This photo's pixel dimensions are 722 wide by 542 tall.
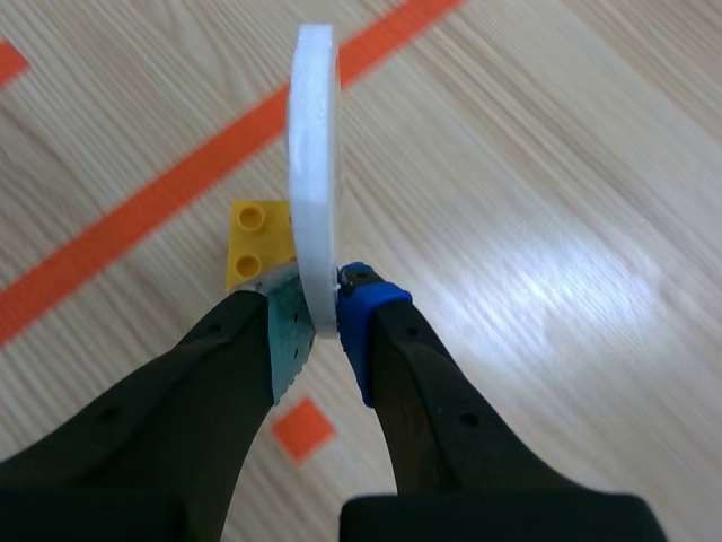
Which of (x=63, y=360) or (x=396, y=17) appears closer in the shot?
(x=63, y=360)

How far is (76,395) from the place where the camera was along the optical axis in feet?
0.581

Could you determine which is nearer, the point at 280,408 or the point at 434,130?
the point at 280,408

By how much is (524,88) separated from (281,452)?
0.689 ft

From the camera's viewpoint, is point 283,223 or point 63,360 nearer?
point 283,223

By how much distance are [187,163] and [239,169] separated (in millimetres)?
24

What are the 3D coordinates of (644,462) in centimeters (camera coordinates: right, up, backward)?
(12.1, -8.5, -19.1)

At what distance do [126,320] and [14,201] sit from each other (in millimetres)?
75

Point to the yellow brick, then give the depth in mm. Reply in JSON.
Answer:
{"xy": [254, 239], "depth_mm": 147}

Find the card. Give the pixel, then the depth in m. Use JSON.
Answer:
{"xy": [315, 171], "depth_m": 0.075}

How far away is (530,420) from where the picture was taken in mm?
191

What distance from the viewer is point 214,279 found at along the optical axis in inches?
7.58

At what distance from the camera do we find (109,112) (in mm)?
205

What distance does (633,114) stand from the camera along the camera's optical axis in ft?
0.754

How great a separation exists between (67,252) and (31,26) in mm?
117

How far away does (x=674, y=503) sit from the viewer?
7.39 inches

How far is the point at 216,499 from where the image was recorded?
8.0cm

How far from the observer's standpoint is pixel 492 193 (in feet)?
0.698

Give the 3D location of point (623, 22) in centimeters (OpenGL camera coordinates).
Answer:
(14.2, 13.7, -24.2)
